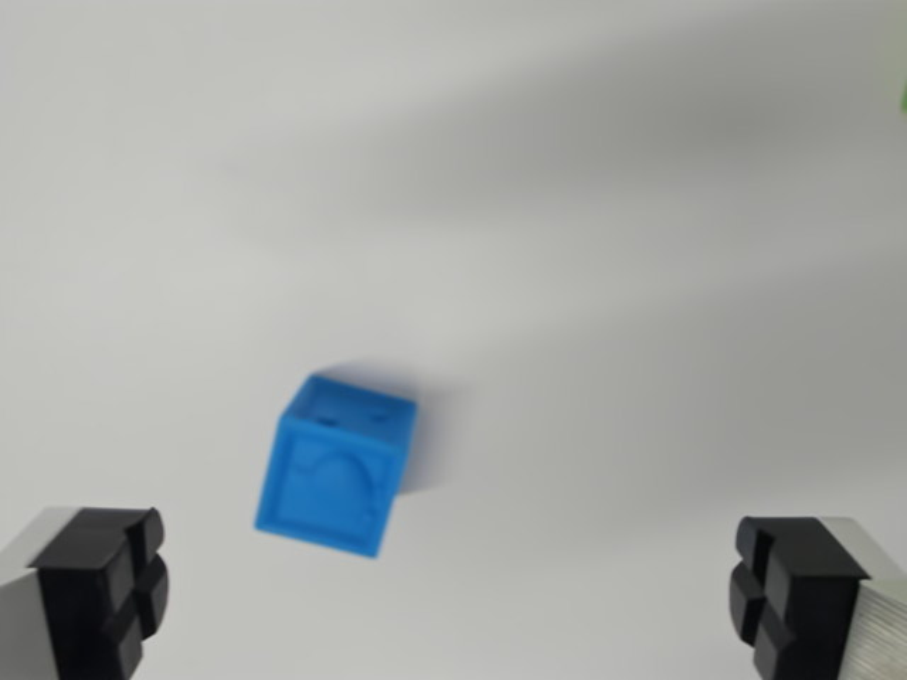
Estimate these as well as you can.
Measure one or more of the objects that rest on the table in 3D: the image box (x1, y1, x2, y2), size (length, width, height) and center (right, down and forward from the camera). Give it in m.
1. blue toy block: [255, 375, 417, 557]; [0.054, 0.053, 0.053]; [-0.050, 0.053, 0.323] m

